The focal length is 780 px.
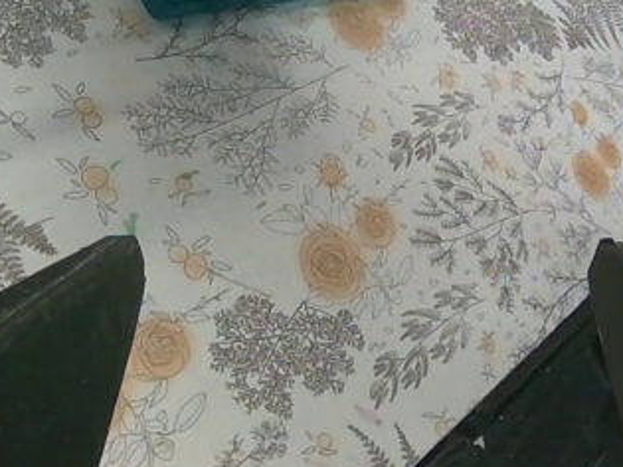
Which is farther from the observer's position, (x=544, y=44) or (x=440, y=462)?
(x=544, y=44)

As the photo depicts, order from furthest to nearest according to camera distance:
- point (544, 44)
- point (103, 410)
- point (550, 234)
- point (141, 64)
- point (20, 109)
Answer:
point (544, 44)
point (550, 234)
point (141, 64)
point (20, 109)
point (103, 410)

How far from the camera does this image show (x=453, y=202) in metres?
0.478

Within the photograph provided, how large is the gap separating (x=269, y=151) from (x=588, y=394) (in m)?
0.251

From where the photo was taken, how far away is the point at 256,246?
0.391 m

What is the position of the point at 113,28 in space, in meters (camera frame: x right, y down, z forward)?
(-0.099, -0.103, 0.392)

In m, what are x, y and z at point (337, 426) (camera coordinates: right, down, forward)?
(0.013, 0.092, 0.380)

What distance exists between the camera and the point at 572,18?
640 mm

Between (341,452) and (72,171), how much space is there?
179 mm

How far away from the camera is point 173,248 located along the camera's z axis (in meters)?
0.367

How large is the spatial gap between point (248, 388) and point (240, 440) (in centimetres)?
2.3

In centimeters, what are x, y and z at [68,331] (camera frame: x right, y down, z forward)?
(-3.6, 1.4, 12.0)

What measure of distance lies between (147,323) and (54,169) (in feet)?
0.261

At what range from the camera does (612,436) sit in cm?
47.8

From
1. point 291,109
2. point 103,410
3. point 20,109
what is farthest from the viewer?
point 291,109

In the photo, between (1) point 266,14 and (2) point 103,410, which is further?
(1) point 266,14

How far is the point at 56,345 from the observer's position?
116 millimetres

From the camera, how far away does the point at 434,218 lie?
1.524 feet

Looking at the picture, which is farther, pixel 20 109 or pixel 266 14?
pixel 266 14

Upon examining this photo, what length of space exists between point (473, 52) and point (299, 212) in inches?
8.57

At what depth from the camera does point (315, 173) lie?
42.8cm

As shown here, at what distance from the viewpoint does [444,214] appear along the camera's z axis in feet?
1.543
